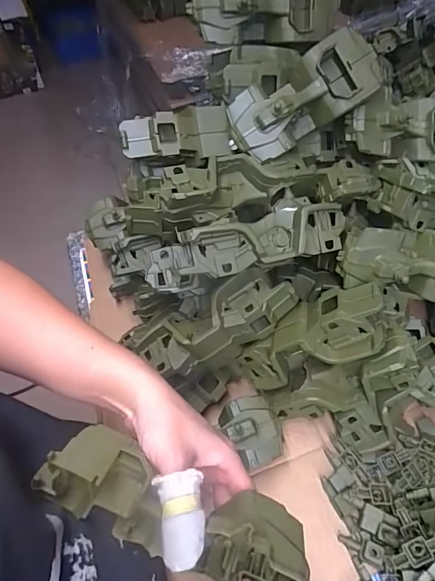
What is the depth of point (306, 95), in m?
0.420
